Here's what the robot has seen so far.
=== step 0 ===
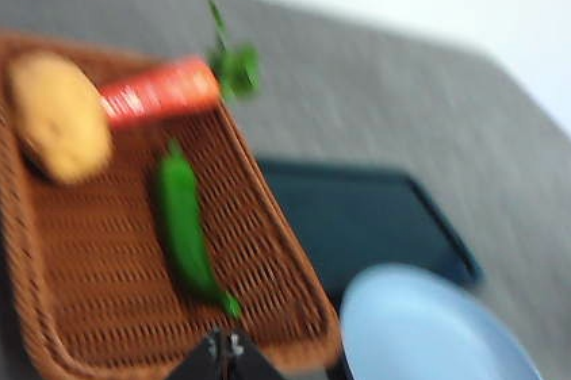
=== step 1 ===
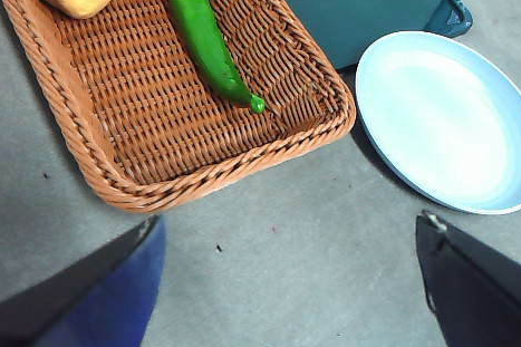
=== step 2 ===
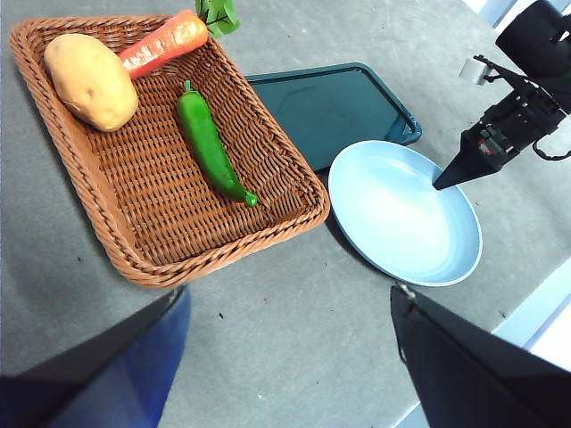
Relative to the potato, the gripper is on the right.
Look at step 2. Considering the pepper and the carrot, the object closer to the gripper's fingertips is the pepper.
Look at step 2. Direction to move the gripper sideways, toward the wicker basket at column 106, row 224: left.
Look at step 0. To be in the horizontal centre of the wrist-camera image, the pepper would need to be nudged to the right.
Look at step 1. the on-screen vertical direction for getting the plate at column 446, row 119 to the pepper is up
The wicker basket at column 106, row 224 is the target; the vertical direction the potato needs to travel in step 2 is down.
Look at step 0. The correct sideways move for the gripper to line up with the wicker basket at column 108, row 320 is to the left.
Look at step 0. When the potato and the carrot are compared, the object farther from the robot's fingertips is the carrot.
